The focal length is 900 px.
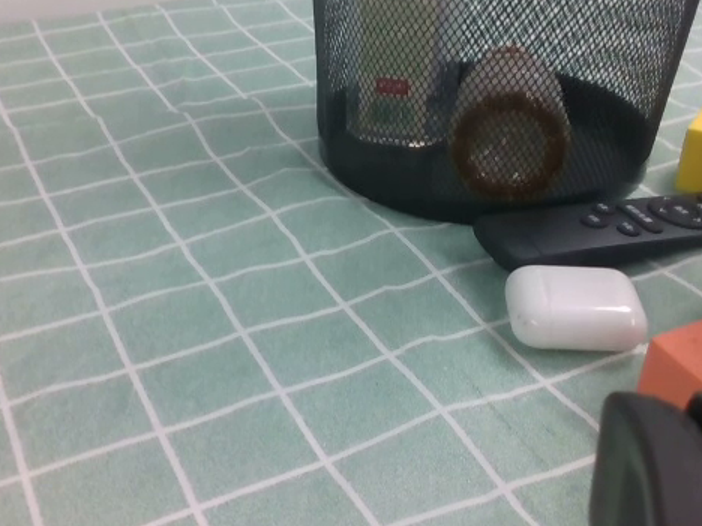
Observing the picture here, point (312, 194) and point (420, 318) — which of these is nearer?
point (420, 318)

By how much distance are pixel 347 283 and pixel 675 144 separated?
23.2cm

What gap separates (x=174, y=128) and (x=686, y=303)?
0.30 m

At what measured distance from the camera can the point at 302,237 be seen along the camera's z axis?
43.9 centimetres

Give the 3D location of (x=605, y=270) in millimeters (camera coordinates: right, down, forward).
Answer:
(105, 3, 378)

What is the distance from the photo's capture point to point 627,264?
41.6cm

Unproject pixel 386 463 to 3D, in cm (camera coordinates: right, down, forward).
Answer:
(1.2, 7.0, 31.7)

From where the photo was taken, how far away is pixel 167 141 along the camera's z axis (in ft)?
1.73

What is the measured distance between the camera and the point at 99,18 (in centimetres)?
70.2

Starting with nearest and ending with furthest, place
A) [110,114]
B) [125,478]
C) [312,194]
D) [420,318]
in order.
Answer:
[125,478], [420,318], [312,194], [110,114]

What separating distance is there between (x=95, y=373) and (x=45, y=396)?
21 mm

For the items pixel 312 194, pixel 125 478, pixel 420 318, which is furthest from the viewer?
pixel 312 194

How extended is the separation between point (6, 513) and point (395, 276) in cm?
19.1

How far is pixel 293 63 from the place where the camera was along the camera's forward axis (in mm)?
628

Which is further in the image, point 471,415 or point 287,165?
point 287,165

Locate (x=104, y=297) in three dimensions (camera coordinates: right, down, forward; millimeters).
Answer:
(-109, 15, 398)

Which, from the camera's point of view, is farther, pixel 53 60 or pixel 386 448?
pixel 53 60

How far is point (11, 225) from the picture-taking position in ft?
1.47

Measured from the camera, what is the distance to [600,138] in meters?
0.42

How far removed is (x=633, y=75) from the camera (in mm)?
406

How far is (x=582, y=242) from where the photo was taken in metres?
0.40

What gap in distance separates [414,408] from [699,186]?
22.3 centimetres

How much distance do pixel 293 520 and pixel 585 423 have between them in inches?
4.47
